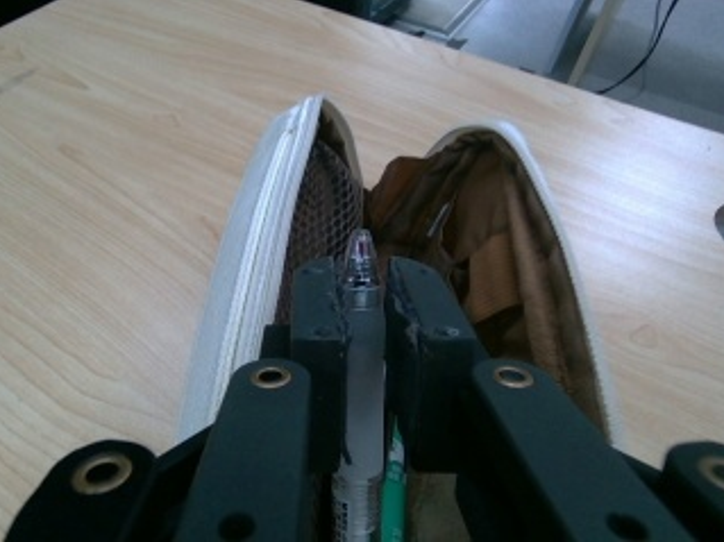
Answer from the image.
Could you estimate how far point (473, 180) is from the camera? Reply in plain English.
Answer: Around 19.1 centimetres.
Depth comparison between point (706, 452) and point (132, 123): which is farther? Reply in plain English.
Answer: Point (132, 123) is further away.
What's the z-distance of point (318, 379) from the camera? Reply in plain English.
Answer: Somewhere near 7.5 centimetres.
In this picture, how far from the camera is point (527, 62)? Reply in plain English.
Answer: The camera is 156.6 centimetres from point (527, 62).
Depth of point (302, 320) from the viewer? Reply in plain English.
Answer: 7.9 centimetres or so.
